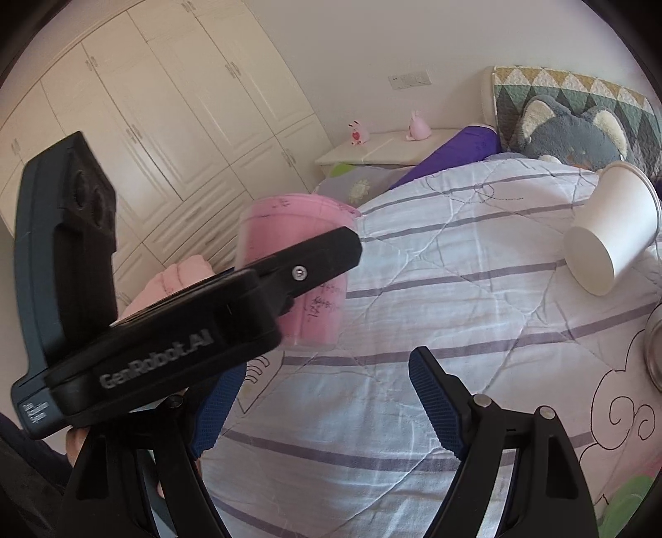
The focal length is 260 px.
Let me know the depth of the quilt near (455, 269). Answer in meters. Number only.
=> 0.180
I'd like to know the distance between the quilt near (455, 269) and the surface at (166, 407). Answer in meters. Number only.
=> 0.198
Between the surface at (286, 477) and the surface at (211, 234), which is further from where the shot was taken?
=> surface at (211, 234)
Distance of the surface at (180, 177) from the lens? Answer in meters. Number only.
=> 1.381
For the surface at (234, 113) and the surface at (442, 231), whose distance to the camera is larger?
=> surface at (234, 113)
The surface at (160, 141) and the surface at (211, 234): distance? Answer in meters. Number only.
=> 0.775
